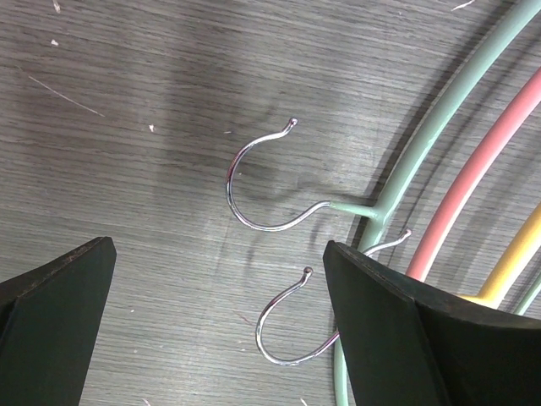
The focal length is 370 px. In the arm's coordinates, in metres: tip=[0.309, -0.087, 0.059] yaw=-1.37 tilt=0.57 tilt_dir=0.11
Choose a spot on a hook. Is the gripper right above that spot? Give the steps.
Hook: pixel (286, 363)
Where the gripper would land: (212, 212)
Gap right in the image ≈ 0.047 m
Gap up in the image ≈ -0.104 m
Image right, in the arm's axes = (cos(yaw), sin(yaw)) = (cos(-1.37), sin(-1.37)) = (0.199, -0.980)
Image up, in the arm's axes = (-sin(yaw), cos(yaw)) = (0.980, 0.199)
Move = gap right × image right + gap up × image up = 0.047 × (0.199, -0.980) + (-0.104) × (0.980, 0.199) = (-0.093, -0.067) m
Target = tip + move = (0.309, -0.087) + (-0.093, -0.067) = (0.216, -0.154) m
Distance to move = √((-0.093)² + (-0.067)²) = 0.115 m
Lined up (within 0.02 m)? 0.115 ≥ 0.02, so no
